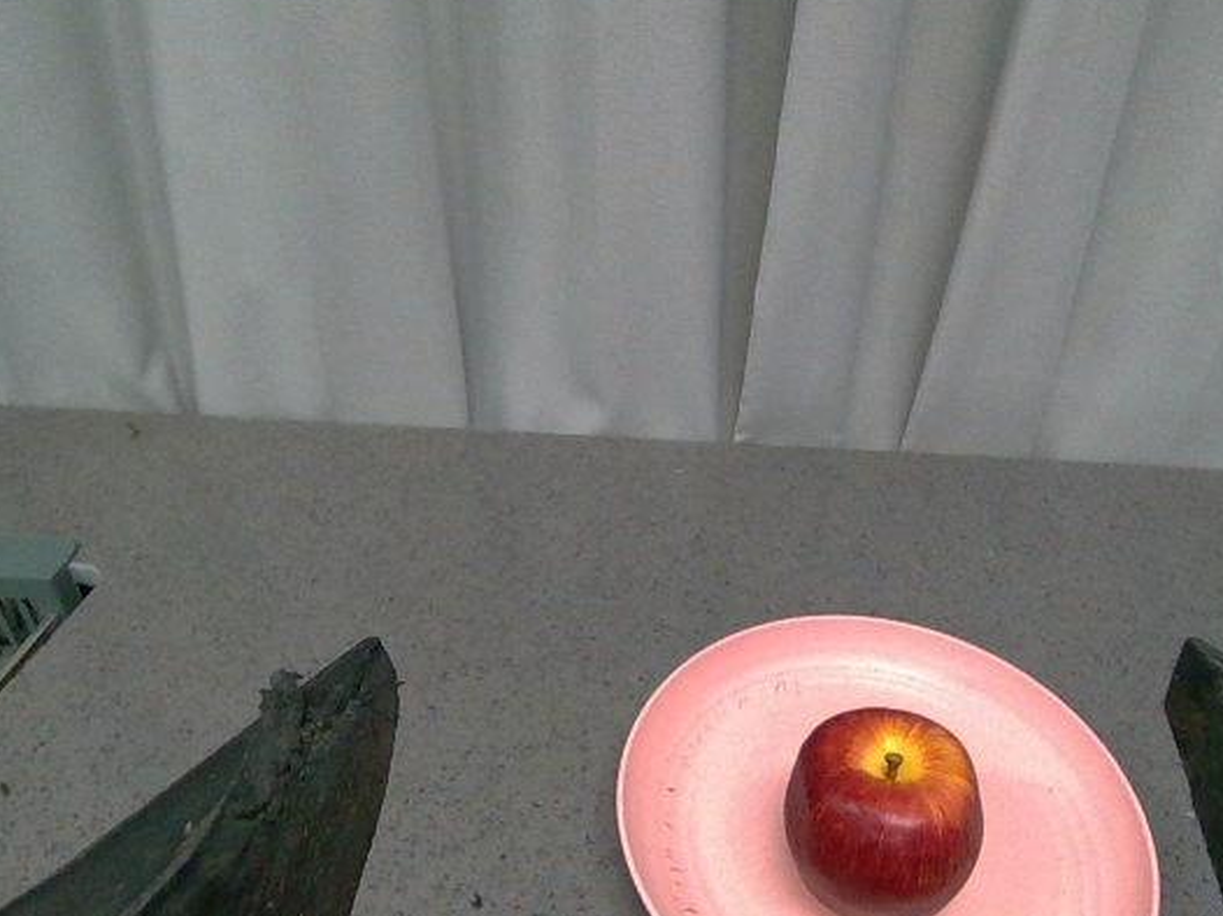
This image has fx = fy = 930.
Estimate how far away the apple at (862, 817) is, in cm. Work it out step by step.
Actual span ≈ 7.4 cm
Edges: (784, 817), (982, 817)
Span in the image = 982 − 784 = 198 px
Depth = focal length × actual span / span in the image = 930 × 7.4 / 198 = 34.8 cm
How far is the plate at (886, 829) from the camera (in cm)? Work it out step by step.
Actual span ≈ 22.6 cm
Edges: (621, 829), (1149, 829)
Span in the image = 1149 − 621 = 528 px
Depth = focal length × actual span / span in the image = 930 × 22.6 / 528 = 39.8 cm
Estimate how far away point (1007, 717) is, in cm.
46.1
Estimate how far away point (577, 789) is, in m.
0.432
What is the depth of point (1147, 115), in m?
0.579
